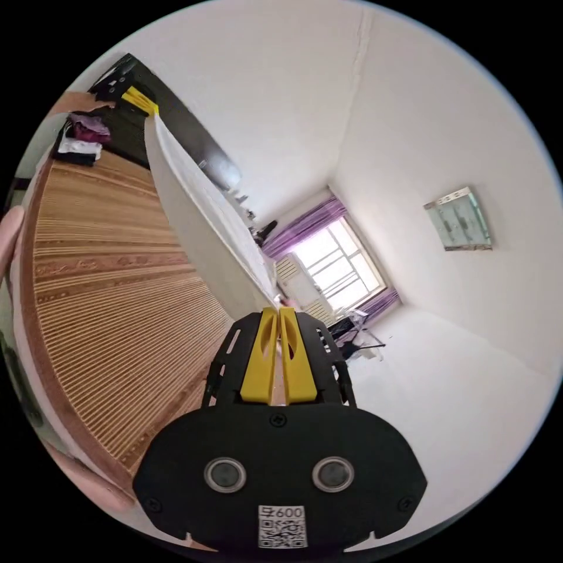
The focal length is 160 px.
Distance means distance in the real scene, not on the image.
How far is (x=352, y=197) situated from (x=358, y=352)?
165.64 inches

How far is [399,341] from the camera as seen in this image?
3727 mm

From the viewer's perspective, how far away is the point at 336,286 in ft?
18.58

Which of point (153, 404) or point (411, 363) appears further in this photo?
point (411, 363)

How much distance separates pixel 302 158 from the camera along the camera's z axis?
2.89m

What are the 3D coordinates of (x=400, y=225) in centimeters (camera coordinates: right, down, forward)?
(270.2, -140.2, 303.3)

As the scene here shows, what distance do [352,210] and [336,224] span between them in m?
0.77

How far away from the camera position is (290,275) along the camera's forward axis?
222.46 inches

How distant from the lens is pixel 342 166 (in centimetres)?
349.9

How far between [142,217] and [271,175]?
292.2 centimetres

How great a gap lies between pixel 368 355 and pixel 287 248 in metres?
3.93

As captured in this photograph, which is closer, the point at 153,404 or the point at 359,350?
the point at 153,404

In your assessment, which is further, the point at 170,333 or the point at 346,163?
the point at 346,163

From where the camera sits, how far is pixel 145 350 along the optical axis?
1.570 ft

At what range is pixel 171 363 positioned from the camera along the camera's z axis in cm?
54.7

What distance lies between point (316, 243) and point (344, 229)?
1125mm

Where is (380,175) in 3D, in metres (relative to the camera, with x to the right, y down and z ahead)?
(2.016, -2.271, 2.553)

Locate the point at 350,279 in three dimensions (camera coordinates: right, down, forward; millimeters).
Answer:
(2460, -280, 5591)

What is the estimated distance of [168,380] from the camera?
1.589 feet

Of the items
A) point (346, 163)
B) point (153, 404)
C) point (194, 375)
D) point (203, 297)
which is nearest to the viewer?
point (153, 404)

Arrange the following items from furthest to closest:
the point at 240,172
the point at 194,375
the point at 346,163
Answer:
1. the point at 346,163
2. the point at 240,172
3. the point at 194,375

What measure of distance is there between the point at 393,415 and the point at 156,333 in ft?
12.10

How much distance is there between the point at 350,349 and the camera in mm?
3177
